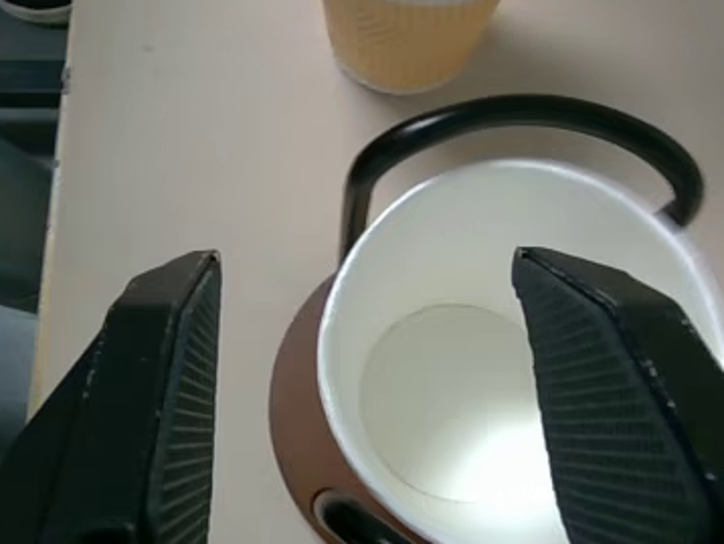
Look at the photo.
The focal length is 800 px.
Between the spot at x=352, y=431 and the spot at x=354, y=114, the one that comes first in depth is the spot at x=352, y=431.
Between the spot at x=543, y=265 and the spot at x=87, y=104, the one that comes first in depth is the spot at x=543, y=265.
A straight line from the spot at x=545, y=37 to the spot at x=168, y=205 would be 15 cm long.
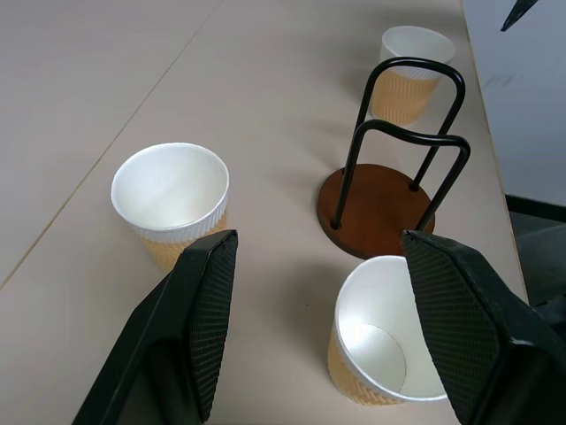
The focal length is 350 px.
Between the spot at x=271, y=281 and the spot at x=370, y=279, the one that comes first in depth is the spot at x=370, y=279.
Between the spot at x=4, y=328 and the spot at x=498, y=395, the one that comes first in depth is the spot at x=498, y=395.
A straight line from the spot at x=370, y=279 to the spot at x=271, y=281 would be 10 cm long.
